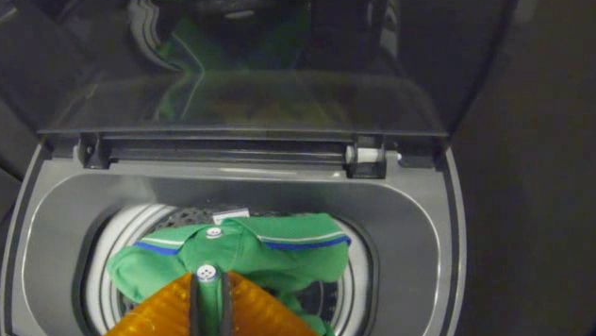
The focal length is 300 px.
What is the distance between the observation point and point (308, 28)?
5.87 inches

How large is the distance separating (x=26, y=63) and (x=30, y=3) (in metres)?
0.06

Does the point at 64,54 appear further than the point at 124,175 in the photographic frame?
No

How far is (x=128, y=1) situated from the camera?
0.12 meters

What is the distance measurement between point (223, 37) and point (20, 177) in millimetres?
1049

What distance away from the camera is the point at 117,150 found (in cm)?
22.4

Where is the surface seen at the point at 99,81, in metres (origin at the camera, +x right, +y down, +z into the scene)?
(-0.131, -0.068, 0.166)

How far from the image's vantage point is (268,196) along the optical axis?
9.34 inches

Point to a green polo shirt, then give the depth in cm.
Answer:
(261, 251), 14.7 cm

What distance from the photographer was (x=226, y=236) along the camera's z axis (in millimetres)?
152

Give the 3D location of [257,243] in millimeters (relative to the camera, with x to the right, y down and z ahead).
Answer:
(-19, 44, 150)

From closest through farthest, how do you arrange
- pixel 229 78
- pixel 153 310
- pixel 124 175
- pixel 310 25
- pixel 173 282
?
pixel 153 310 → pixel 173 282 → pixel 310 25 → pixel 229 78 → pixel 124 175

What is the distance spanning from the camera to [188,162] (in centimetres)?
22.6

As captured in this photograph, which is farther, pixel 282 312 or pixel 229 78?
pixel 229 78

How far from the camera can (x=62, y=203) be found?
20.6 centimetres

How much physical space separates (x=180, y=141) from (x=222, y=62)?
0.09m

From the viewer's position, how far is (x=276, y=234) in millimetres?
155

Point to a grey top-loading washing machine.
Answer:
[432,257]

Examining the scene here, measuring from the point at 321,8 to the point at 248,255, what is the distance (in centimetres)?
14.8
